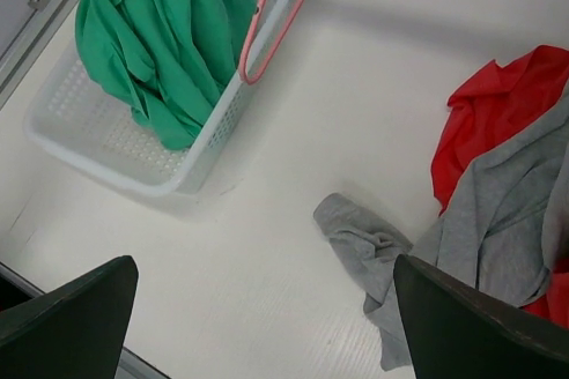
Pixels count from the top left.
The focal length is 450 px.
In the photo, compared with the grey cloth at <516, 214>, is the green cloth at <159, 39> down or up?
up

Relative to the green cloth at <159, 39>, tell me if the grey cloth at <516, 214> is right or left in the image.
right

